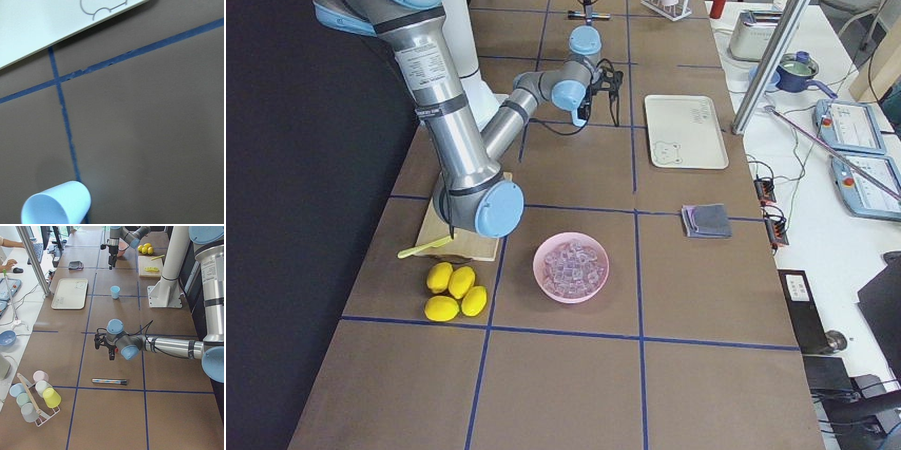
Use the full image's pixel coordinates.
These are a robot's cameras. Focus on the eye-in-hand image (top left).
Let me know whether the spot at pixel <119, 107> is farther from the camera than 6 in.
Yes
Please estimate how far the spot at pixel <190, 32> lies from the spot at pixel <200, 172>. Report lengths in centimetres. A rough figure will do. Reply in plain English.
Measured point to point, the spot at pixel <190, 32> and the spot at pixel <200, 172> are 19 cm apart.
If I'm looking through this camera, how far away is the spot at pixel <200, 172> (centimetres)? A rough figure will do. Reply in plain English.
The distance from the camera to the spot at pixel <200, 172> is 30 cm.
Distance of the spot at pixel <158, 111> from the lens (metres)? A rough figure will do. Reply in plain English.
The distance from the camera to the spot at pixel <158, 111> is 0.31 m.
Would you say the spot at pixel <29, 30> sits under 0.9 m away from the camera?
Yes
